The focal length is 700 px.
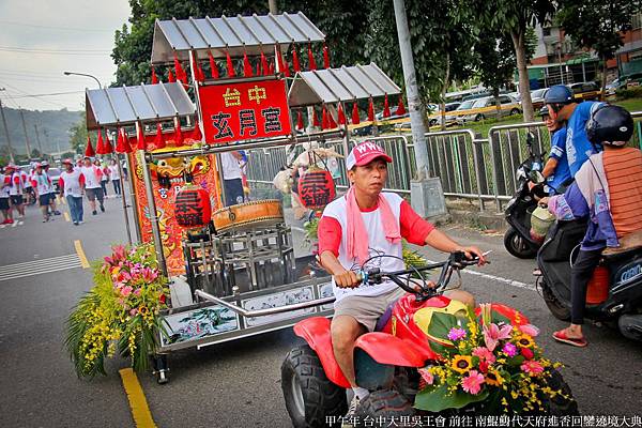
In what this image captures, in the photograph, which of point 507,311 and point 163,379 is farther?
point 163,379

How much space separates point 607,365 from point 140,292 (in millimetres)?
3821

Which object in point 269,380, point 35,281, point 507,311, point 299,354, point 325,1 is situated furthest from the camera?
point 325,1

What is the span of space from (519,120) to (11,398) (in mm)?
31399

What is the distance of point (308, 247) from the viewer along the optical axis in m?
7.64

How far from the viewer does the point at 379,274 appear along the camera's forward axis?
3605 mm

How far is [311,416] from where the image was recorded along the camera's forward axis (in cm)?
412

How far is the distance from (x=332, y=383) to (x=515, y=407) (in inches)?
51.6

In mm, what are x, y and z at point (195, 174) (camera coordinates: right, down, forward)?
(-1757, -546, 9727)

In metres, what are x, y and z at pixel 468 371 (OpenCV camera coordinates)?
(0.64, 0.69, 3.04)

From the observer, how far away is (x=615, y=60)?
2064 inches

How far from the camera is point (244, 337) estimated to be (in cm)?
654

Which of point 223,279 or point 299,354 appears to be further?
point 223,279

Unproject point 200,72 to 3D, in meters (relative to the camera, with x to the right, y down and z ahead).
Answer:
(-1.25, -1.47, 7.23)

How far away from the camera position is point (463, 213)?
1170cm

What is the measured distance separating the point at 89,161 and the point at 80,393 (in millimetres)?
17430

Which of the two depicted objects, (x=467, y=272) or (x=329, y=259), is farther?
(x=467, y=272)

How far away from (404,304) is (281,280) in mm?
3536

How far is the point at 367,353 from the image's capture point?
369 cm

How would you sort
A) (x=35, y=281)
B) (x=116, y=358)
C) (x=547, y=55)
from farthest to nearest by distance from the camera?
(x=547, y=55)
(x=35, y=281)
(x=116, y=358)

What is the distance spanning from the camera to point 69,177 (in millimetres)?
20047

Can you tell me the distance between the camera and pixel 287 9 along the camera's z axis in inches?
680

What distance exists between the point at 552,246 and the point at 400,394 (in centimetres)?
277
